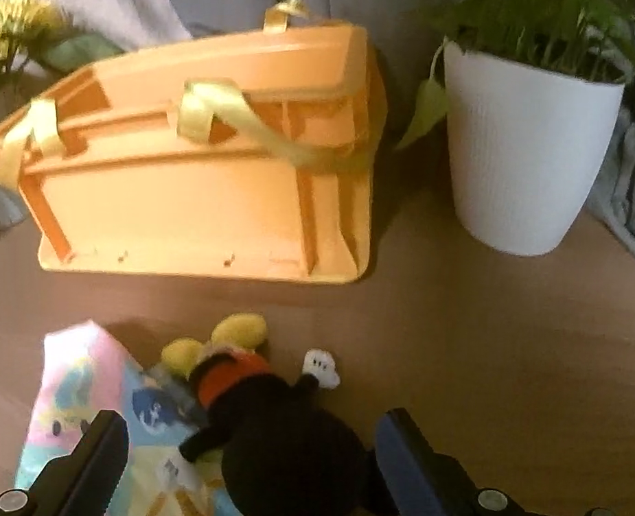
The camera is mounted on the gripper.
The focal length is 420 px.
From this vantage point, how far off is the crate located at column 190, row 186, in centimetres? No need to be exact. About 27 centimetres.
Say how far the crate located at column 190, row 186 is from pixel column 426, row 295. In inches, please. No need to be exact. Just about 7 inches.
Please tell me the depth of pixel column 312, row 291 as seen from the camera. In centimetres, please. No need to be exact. Somewhere near 30 centimetres.
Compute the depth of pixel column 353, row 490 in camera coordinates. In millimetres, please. Estimated at 162 millimetres.
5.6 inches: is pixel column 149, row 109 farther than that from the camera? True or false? True.
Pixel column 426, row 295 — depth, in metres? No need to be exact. About 0.29 metres.
